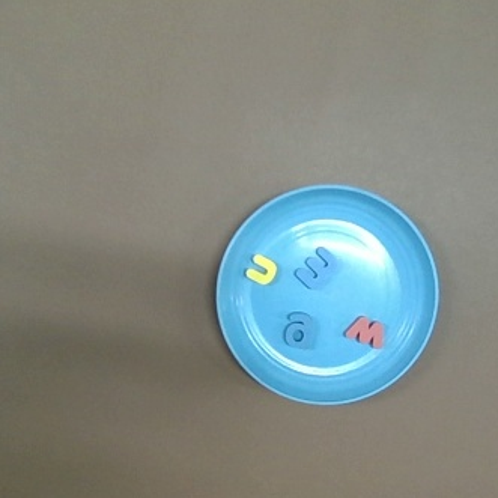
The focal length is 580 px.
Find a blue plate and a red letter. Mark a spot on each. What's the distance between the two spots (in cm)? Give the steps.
Blue plate: at (327, 292), depth ≈ 53.5 cm
Red letter: at (367, 333), depth ≈ 53.9 cm
Gap across the image ≈ 5.3 cm
Depth gap = 53.9 - 53.5 = 0.4 cm
Total distance = sqrt(gap across the image^2 + depth gap^2) = sqrt(5.3^2 + 0.4^2) = 5.3 cm
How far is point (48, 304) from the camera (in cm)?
53.7
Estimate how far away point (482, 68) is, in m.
0.510
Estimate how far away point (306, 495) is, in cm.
57.2
